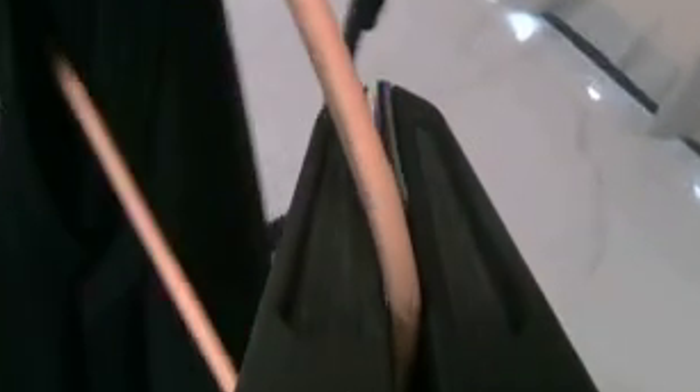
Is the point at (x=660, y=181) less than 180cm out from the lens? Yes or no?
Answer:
yes
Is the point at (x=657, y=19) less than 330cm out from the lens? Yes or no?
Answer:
yes
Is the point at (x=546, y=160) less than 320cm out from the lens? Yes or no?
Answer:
yes
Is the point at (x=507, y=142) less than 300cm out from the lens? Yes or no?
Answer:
yes
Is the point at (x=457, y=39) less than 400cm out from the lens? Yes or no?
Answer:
yes
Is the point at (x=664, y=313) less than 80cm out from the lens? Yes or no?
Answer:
no
